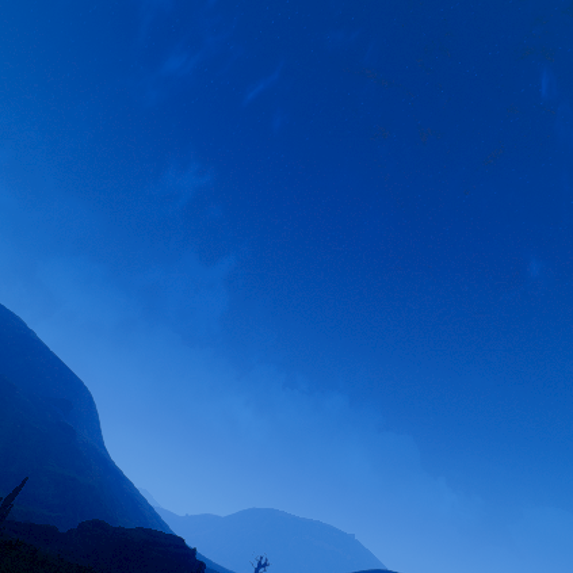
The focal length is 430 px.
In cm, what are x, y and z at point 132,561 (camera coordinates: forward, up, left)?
(3687, -2490, 1392)

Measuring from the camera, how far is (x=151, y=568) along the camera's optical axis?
37.1m

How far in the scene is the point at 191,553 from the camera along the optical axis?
41.1m

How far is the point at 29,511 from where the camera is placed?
59162 mm

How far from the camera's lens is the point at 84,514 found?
67.8m

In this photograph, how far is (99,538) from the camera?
3946 cm

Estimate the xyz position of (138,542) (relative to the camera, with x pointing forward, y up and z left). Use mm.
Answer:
(38121, -23861, 13687)

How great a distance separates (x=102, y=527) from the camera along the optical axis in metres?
42.2

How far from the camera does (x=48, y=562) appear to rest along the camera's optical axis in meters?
20.6

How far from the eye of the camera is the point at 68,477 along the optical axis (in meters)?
72.0

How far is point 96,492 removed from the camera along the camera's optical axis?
75.2 metres

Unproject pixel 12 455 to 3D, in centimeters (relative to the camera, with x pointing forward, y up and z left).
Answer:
(6994, -2819, 4504)

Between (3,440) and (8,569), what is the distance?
73026 millimetres
